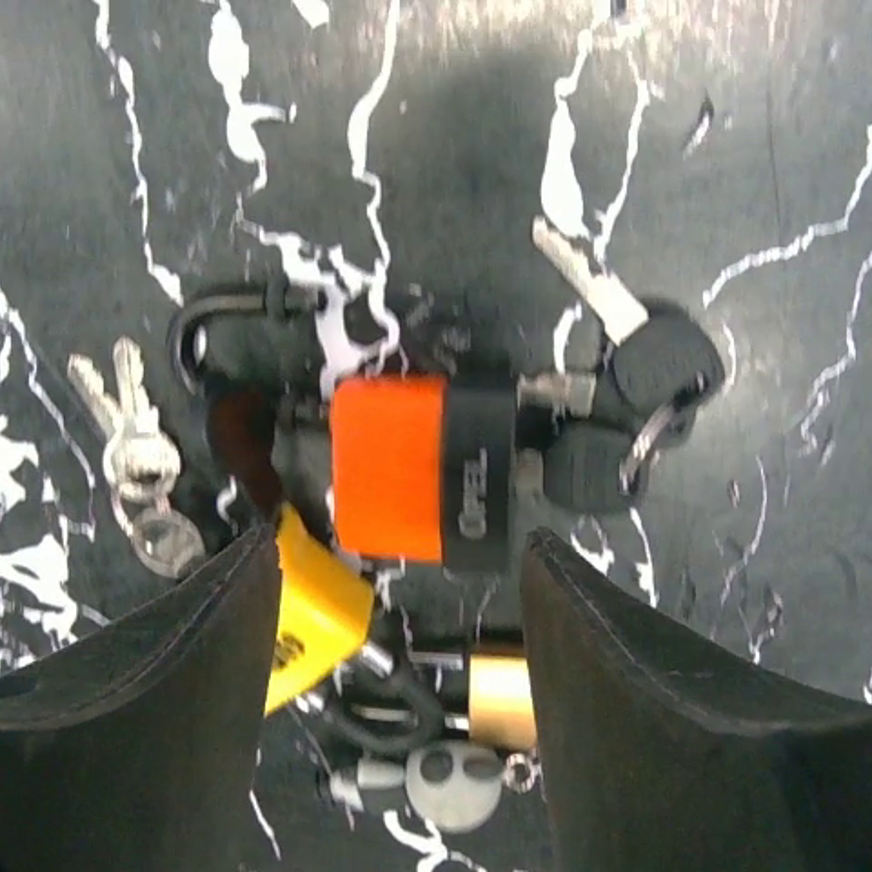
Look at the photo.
From the fingertips, the distance to the yellow padlock at (x=318, y=620) comes to 0.048 m.
In the left-right direction, the brass padlock at (x=498, y=691) is displaced from the claw by 0.026 m right.
To be level with the orange padlock at (x=391, y=469), the gripper must still advance 0.026 m.
